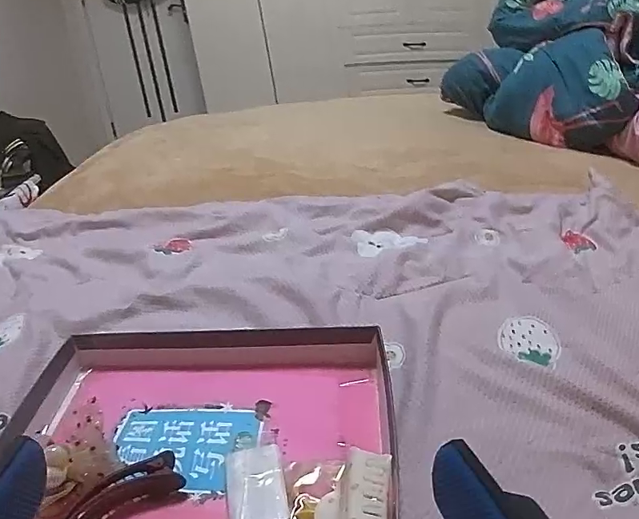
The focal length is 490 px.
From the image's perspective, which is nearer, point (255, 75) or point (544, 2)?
point (544, 2)

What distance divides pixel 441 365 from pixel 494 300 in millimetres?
120

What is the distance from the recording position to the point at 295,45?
8.263 feet

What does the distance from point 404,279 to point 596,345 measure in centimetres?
22.4

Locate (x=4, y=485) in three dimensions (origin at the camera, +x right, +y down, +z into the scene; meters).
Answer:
(-0.062, 0.044, 0.075)

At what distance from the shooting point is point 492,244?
1.976ft

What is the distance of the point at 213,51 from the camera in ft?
8.302

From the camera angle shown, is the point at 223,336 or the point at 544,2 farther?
the point at 544,2

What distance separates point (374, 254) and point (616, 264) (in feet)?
1.027

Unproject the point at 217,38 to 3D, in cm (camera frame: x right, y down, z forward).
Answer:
(-52.0, -123.5, 249.3)

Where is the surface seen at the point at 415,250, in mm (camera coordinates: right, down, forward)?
(117, -12, 596)

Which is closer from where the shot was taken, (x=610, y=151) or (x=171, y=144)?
(x=610, y=151)

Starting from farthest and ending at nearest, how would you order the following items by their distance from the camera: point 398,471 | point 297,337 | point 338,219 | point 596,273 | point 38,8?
point 38,8
point 338,219
point 596,273
point 297,337
point 398,471

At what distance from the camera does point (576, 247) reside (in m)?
0.573

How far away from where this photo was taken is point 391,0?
7.835 ft

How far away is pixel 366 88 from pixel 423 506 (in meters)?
2.592

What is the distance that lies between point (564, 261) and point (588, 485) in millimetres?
306

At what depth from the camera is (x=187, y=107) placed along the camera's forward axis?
320.3cm

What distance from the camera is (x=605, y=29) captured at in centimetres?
96.0

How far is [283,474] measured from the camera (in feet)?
1.047

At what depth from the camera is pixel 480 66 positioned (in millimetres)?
1267

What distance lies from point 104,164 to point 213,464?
110.4 centimetres

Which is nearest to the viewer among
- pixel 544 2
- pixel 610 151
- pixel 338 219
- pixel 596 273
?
pixel 596 273
